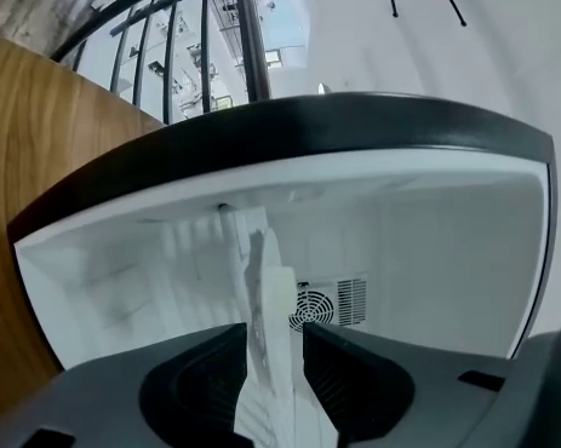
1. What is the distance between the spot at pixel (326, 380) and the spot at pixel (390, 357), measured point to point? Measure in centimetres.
4.2 centimeters
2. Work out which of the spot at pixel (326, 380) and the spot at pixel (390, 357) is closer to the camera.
The spot at pixel (390, 357)
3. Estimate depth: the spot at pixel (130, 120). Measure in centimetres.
34.6 centimeters
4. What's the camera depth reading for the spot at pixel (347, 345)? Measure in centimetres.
6.2 centimeters
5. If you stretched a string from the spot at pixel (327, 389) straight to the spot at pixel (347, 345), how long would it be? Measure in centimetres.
3.4 centimeters
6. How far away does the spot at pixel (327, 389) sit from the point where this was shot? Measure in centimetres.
6.9 centimeters
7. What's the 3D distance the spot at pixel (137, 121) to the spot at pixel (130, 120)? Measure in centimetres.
2.8 centimeters
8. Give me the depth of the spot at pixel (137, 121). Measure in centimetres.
37.3 centimeters
